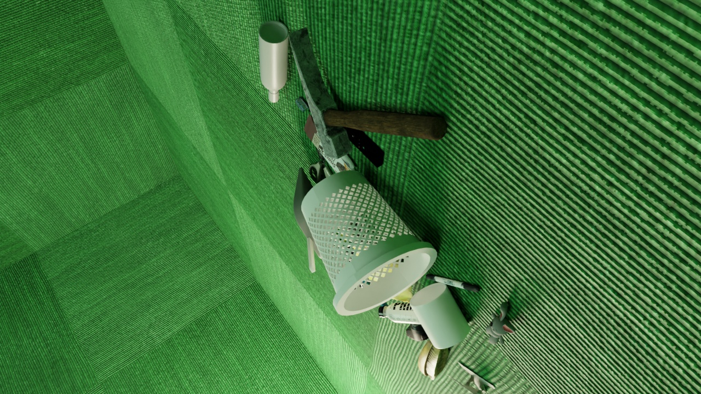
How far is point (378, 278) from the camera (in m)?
1.004
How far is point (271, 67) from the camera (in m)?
0.930
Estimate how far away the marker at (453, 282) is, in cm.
86.4
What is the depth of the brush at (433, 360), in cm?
107.3
